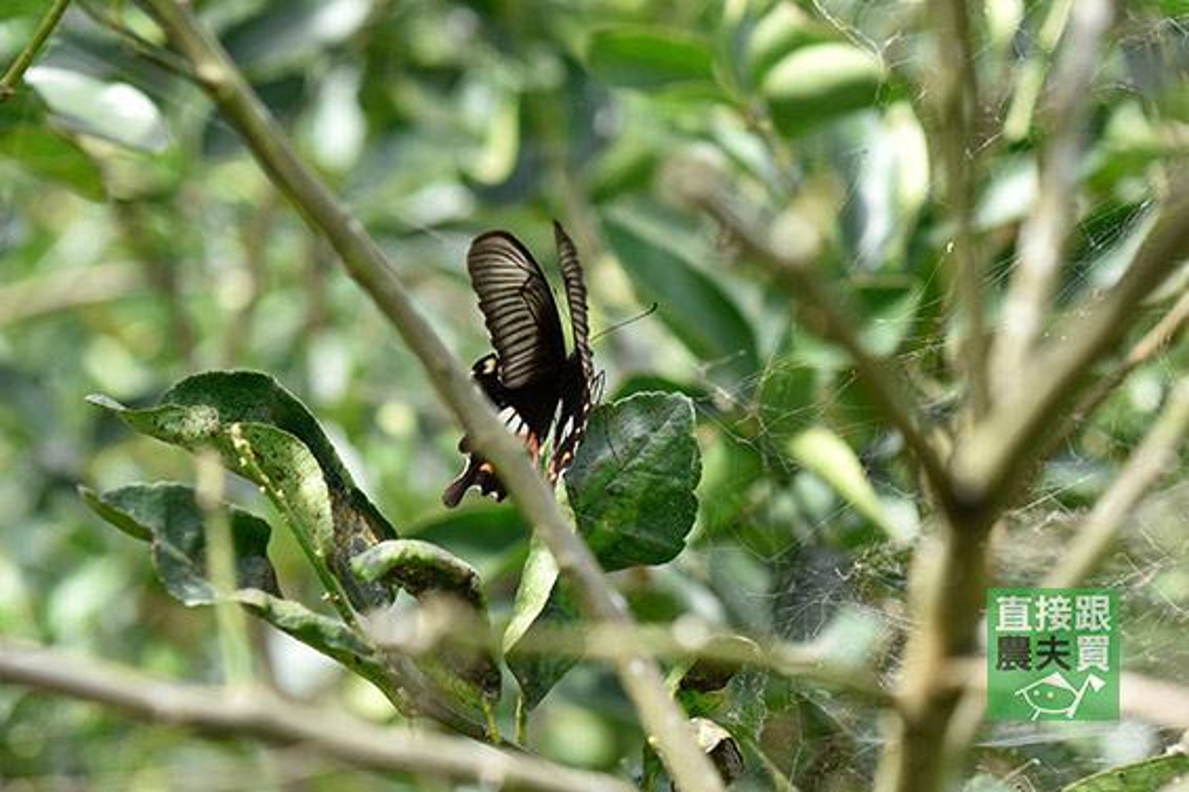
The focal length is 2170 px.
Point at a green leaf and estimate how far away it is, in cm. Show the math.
Location: (253, 568)
Edges: (80, 488), (395, 681)
Span in pixels = √((395 − 80)² + (681 − 488)²) = 369 px
Real span ≈ 6.7 cm
Depth = focal length × real span / span in pixels = 2170 × 6.7 / 369 = 39.4 cm
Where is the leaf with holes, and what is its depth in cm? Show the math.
Location: (274, 459)
Edges: (177, 385), (389, 591)
Span in pixels = √((389 − 177)² + (591 − 385)²) = 296 px
Real span ≈ 5.4 cm
Depth = focal length × real span / span in pixels = 2170 × 5.4 / 296 = 39.6 cm
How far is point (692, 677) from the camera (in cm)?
41.2
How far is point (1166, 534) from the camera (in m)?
0.487
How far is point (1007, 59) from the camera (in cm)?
52.5
